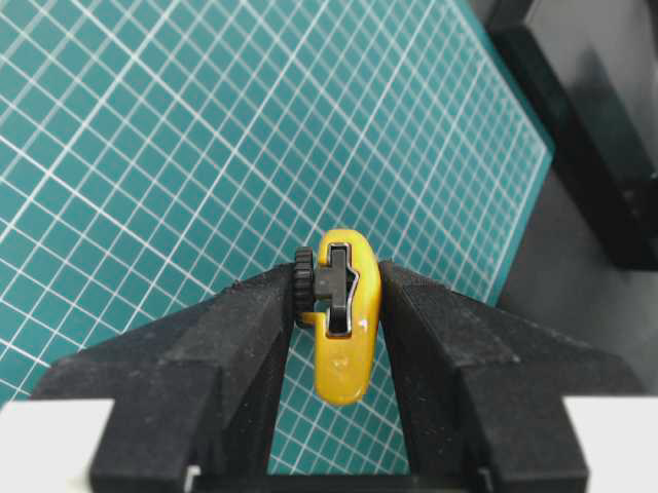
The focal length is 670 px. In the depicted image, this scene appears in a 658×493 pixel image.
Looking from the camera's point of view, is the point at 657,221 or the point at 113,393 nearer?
the point at 113,393

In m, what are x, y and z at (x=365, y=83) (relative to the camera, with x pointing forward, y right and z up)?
(0.263, 0.016, 0.068)

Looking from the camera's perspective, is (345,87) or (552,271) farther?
(552,271)

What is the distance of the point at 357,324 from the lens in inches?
5.29

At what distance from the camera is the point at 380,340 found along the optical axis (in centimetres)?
28.0

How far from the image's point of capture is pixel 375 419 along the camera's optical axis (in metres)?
0.28

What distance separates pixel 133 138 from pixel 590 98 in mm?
244

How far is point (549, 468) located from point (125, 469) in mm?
48

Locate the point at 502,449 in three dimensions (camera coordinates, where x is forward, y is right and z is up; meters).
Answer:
(0.080, 0.021, -0.023)

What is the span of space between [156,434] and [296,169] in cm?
17.9

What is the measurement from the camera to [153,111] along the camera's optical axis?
0.674ft

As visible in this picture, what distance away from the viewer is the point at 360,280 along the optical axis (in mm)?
138

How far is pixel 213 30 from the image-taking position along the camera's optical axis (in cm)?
21.6

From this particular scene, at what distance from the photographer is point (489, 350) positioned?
0.09 m

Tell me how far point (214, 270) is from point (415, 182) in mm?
105

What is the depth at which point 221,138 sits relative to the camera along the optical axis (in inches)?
8.75

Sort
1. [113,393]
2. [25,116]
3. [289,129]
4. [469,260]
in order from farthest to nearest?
[469,260]
[289,129]
[25,116]
[113,393]

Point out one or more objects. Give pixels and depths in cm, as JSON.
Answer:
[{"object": "cutter", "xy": [348, 328], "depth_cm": 13.3}]
